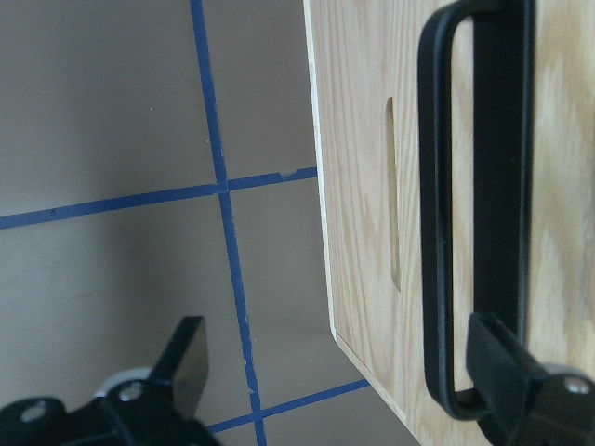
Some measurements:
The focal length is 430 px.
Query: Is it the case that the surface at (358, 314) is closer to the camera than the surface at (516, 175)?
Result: no
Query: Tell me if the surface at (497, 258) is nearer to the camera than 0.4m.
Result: yes
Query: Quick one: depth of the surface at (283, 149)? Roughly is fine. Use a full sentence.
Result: From where the picture was taken, the surface at (283, 149) is about 0.39m away.
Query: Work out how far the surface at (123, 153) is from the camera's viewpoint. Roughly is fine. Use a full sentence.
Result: The distance between the lens and the surface at (123, 153) is 0.35m.
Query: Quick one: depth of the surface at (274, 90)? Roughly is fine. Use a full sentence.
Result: Relative to the camera, the surface at (274, 90) sits at a depth of 0.38m.
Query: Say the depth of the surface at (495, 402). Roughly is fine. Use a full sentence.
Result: From the lens, the surface at (495, 402) is about 0.12m away.
